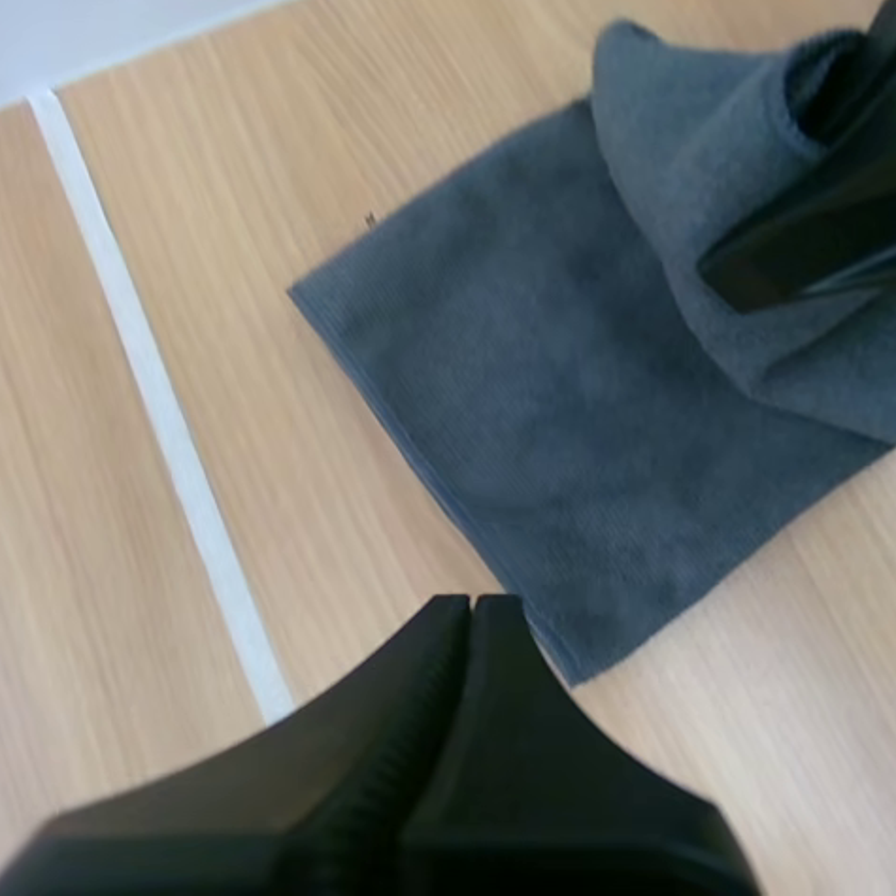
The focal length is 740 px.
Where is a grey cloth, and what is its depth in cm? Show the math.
Pixel: (619, 432)
Endpoints: (540, 121), (813, 501)
Span in pixels = √((813 - 540)² + (501 - 121)²) = 468 px
Physical span ≈ 18.7 cm
Depth = focal length · physical span / span in pixels = 740 · 18.7 / 468 = 29.6 cm
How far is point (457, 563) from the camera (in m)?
0.273
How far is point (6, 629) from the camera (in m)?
0.268
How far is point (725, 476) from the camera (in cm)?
27.2
